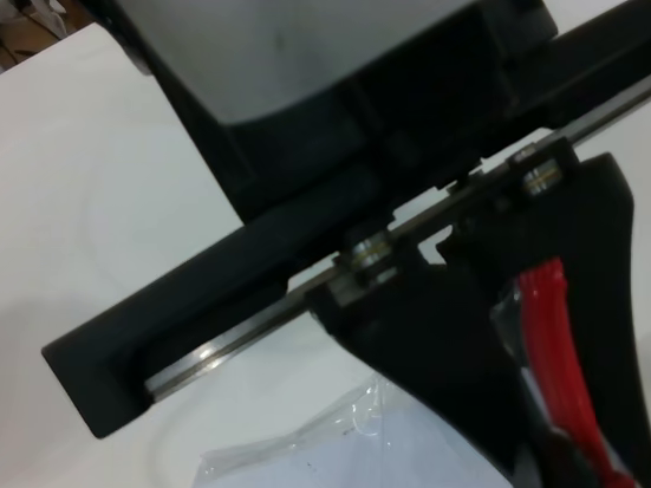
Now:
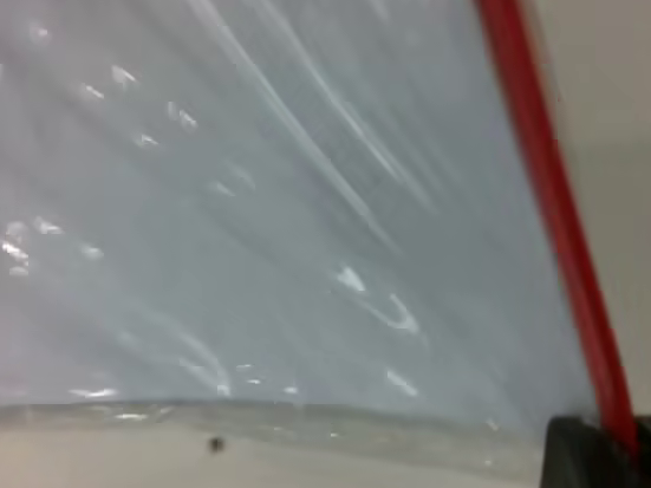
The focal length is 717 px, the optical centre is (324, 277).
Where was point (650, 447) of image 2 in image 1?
on the gripper
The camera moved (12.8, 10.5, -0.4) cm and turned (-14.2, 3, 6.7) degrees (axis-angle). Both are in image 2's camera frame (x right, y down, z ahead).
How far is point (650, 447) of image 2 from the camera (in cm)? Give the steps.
Match in image 1: it moves with the camera, so can't triangulate
Depth ≈ 11.3 cm
